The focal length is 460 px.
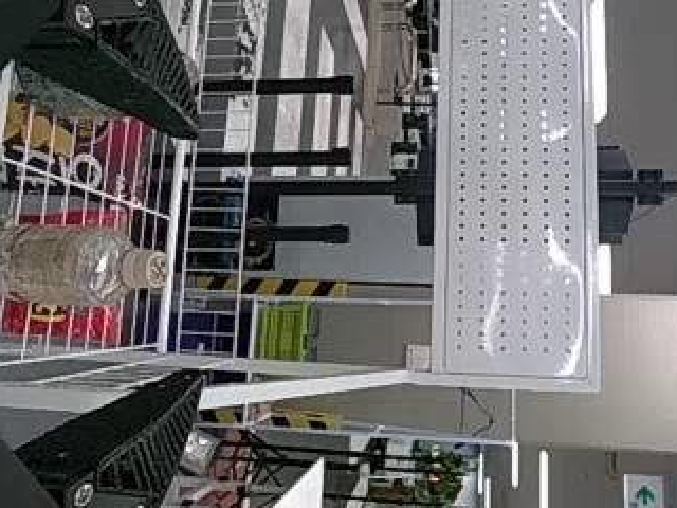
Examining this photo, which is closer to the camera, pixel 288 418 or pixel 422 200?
pixel 422 200

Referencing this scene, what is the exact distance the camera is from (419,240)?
62.95 inches

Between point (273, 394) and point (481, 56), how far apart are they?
1.541 feet

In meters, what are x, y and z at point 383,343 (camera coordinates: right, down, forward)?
(0.223, 0.430, 2.189)

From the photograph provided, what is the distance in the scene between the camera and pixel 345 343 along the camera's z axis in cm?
223.6

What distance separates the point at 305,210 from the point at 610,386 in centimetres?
166.4

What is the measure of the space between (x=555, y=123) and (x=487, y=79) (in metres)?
0.101

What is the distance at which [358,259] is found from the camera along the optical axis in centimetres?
230.0

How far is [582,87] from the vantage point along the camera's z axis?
1.761 ft

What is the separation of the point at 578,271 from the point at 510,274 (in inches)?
3.06

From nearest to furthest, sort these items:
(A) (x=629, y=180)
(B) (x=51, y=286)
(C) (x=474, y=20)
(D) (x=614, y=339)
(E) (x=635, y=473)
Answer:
(B) (x=51, y=286) → (C) (x=474, y=20) → (A) (x=629, y=180) → (D) (x=614, y=339) → (E) (x=635, y=473)

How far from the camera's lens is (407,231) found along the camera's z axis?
225.9cm

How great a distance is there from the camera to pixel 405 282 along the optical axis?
2.231 m

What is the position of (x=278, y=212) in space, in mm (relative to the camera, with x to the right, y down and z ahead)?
(-307, -216, 2447)

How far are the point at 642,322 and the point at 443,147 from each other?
1895 millimetres

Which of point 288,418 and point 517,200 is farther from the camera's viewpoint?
point 288,418

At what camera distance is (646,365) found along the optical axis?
189.9 cm

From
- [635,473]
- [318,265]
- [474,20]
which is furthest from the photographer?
[635,473]

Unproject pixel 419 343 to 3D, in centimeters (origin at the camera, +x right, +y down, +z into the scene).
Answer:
(38.9, 42.5, 214.6)

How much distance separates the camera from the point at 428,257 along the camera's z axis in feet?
7.290

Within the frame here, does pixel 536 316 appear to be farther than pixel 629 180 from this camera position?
No

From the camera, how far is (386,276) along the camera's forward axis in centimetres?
225.7

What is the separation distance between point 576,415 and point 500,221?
182.1cm
